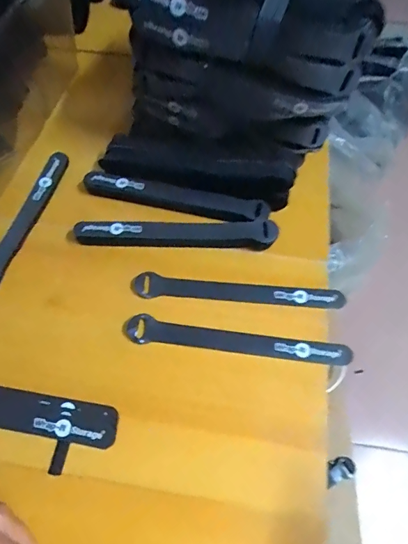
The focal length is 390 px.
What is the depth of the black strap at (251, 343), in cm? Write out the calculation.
Endpoints: (123, 327), (352, 352)
Actual size: about 21.1 cm
Size in the image = sqrt((352 - 123)^2 + (352 - 327)^2) = 230 px
Depth = focal length * actual size / size in the image = 390 * 21.1 / 230 = 35.8 cm
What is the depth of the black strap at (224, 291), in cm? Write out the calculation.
Endpoints: (130, 284), (345, 296)
Actual size: about 21.0 cm
Size in the image = sqrt((345 - 130)^2 + (296 - 284)^2) = 215 px
Depth = focal length * actual size / size in the image = 390 * 21.0 / 215 = 38.1 cm
